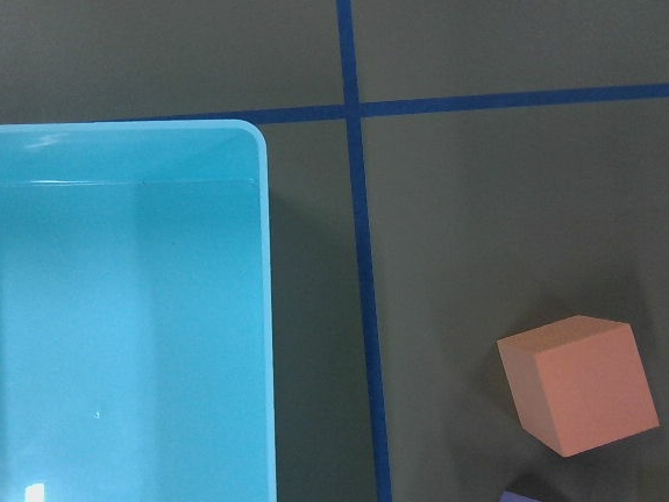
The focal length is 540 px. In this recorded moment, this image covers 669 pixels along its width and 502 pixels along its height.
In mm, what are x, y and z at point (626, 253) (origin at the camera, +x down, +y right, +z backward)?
(2, 205, -385)

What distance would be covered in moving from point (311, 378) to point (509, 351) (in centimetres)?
13.4

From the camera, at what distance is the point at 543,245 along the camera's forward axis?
38.2 centimetres

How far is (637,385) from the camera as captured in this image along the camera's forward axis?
0.319m

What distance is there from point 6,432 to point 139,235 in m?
0.160

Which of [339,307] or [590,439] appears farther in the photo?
[339,307]

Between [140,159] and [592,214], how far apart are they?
0.305m

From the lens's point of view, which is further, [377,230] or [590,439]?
[377,230]

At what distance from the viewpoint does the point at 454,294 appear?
377mm

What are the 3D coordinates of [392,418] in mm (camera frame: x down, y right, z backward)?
(116, 40, -372)

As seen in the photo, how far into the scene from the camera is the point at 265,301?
26.9cm

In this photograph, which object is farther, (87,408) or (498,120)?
(498,120)

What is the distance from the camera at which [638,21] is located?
0.391 meters

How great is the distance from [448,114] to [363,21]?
0.088m

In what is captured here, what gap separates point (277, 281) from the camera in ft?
1.217

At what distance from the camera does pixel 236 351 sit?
1.195 feet

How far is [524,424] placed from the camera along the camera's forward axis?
36.9 centimetres

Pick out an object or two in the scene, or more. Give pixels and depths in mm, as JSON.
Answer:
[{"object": "turquoise bin", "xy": [101, 331], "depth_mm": 360}]
